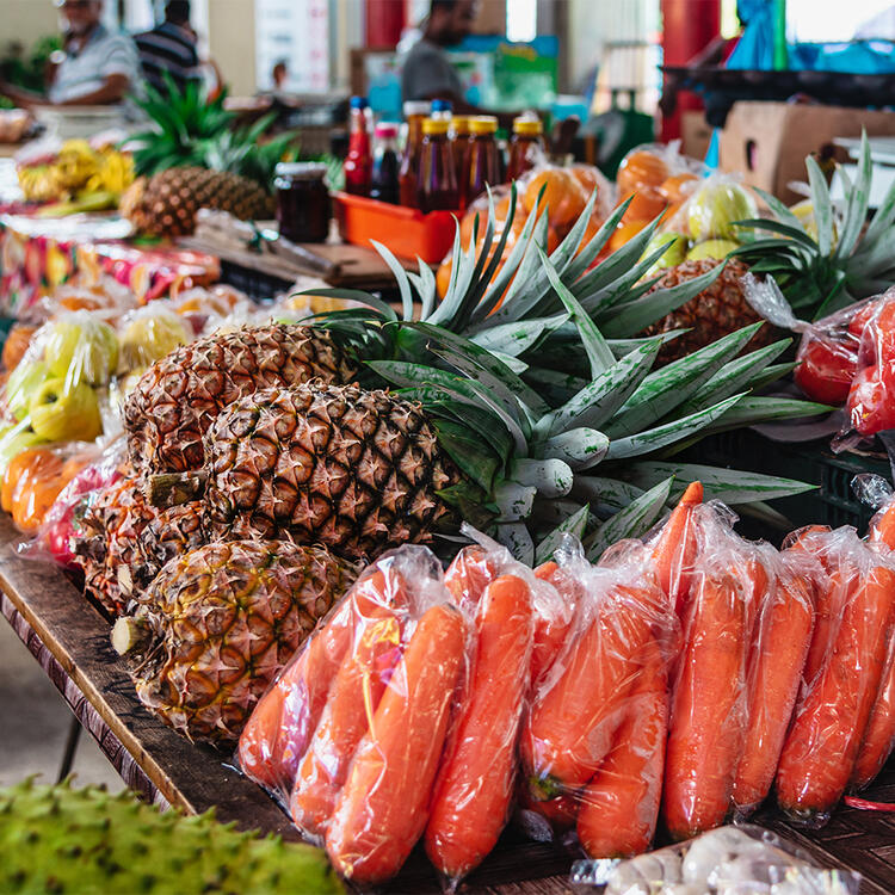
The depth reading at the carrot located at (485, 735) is 1.13 meters.
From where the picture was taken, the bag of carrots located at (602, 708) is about 1.14 meters away.
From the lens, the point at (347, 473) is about 1.30 meters away.
